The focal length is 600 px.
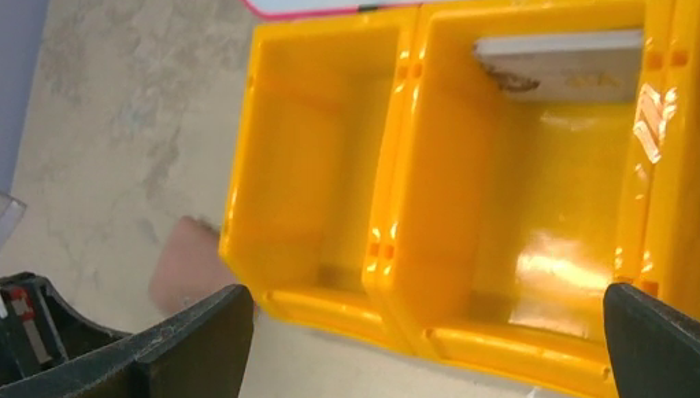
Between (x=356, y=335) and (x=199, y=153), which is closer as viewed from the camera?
(x=356, y=335)

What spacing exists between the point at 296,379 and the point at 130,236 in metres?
0.241

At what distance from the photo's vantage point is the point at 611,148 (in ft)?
0.982

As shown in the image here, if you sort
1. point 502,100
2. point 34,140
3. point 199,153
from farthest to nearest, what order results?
point 34,140, point 199,153, point 502,100

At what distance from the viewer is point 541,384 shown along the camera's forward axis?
27.3 cm

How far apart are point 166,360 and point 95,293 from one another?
0.538 m

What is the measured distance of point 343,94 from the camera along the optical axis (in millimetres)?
407

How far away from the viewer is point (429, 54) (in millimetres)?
294

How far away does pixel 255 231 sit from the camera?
1.230 ft

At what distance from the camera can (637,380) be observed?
0.117 m

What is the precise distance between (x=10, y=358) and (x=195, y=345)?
31.4 cm

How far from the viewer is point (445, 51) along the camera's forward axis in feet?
0.983

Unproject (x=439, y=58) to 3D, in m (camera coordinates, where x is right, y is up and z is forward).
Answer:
(0.045, 0.070, 0.297)

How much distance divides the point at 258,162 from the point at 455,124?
0.126m

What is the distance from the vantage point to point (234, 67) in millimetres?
511

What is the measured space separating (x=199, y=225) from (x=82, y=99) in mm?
255

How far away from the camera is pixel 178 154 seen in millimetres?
543

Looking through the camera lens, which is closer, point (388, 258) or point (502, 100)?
point (388, 258)

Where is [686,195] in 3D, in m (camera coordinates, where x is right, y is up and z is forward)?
(0.132, 0.002, 0.219)

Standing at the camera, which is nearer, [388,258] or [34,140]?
[388,258]

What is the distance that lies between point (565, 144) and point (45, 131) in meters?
0.601

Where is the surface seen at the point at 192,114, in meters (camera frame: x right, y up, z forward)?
(-0.133, 0.071, 0.539)

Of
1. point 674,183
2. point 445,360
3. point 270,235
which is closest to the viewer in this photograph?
point 674,183
